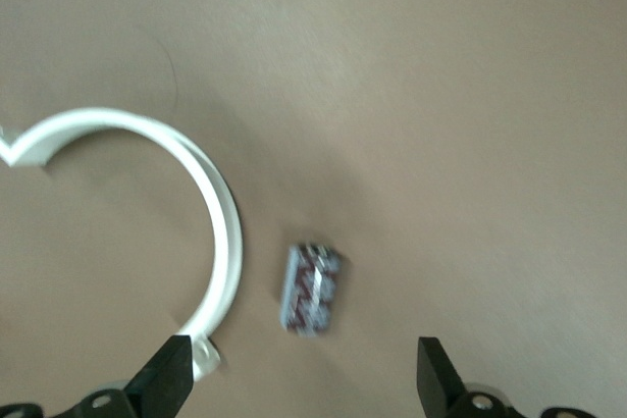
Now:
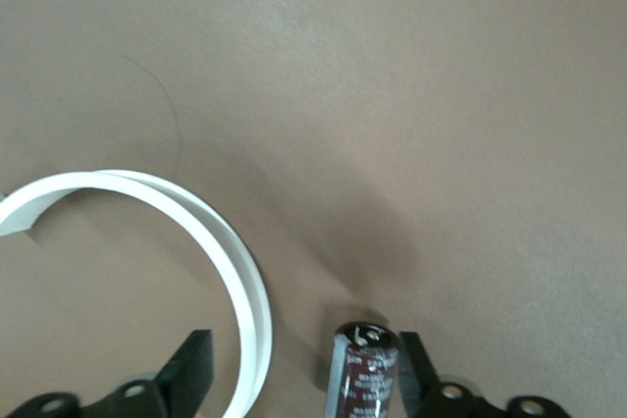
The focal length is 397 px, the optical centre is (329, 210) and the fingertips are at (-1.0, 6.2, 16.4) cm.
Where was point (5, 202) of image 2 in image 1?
[26, 134]
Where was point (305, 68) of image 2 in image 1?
[280, 42]
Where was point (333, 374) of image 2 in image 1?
[287, 278]
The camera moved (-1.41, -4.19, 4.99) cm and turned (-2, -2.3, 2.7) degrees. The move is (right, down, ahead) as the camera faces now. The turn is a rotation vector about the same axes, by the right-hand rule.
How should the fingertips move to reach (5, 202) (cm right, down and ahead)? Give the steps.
Match in image 1: (26, 134)
Lens distortion: small
With the camera's turn undone = (26, 134) rotated by (2, 2.3, -2.7) degrees = (45, 136)
Parallax in y = 136 - 202 = -66 px
Pixels from centre = 136 - 210 = -74 px
Depth = (focal length × move down - pixels from centre × move ahead) / parallax = (397 × (-4.19) - (-74) × 4.99) / (-66) = (-1663.43 - (-369.26)) / (-66) = -1294.17 / (-66) = 19.6 cm
Right of the camera ≈ -16.2 cm
Down from the camera ≈ -0.4 cm
Offset = (right, down, depth) - fingertips = (-16.2, -0.4, 19.6) - (-1.0, 6.2, 16.4) = (-15.2, -6.6, 3.2) cm
Would closing now pinch that exact spot? no
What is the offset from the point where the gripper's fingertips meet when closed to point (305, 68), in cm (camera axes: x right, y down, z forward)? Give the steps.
Match in image 1: (280, 42)
Lens distortion: small
With the camera's turn undone = (280, 42) rotated by (2, 2.3, -2.7) degrees = (287, 28)
Parallax in y = 28 - 68 = -40 px
Pixels from centre = 28 - 210 = -182 px
Depth = (focal length × move down - pixels from centre × move ahead) / parallax = (397 × (-4.19) - (-182) × 4.99) / (-40) = (-1663.43 - (-908.18)) / (-40) = -755.25 / (-40) = 18.9 cm
Right of the camera = (x - centre x) × depth / focal length = (305 - 329) × 18.9 / 397 = -1.1 cm
Down from the camera = (y - centre y) × depth / focal length = (68 - 210) × 18.9 / 397 = -6.8 cm
Offset = (right, down, depth) - fingertips = (-1.1, -6.8, 18.9) - (-1.0, 6.2, 16.4) = (-0.1, -13.0, 2.5) cm
Would closing now pinch that exact spot? no
